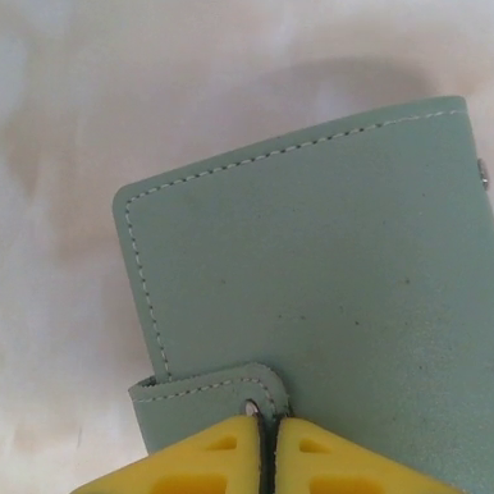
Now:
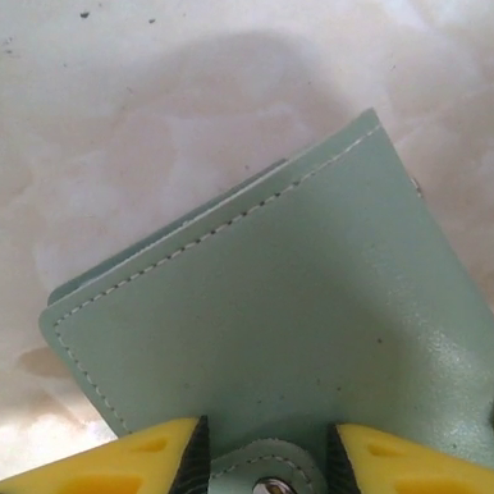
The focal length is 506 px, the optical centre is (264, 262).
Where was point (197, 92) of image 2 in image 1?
out of view
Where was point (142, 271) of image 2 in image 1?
moved
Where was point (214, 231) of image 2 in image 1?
moved
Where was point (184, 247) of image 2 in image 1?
moved
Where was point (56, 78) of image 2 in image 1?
out of view
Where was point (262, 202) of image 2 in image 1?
moved
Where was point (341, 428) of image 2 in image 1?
on the gripper
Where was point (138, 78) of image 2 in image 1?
out of view
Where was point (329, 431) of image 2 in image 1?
on the gripper
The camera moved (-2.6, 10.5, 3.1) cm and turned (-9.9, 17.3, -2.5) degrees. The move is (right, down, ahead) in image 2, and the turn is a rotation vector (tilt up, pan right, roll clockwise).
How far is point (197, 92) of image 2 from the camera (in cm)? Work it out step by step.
Match in image 1: out of view, so can't triangulate
Estimated depth: about 10.1 cm
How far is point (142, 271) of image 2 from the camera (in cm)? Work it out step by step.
Match in image 1: it moved, so can't triangulate
Estimated depth: about 8.8 cm
